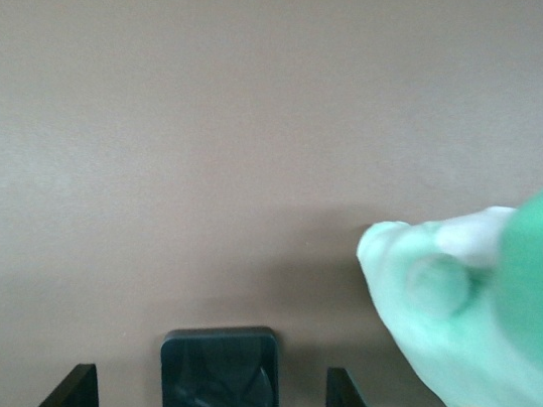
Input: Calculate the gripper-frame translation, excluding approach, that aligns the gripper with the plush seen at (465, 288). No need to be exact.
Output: 10 cm to the right, 4 cm up
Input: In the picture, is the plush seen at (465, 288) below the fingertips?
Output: no
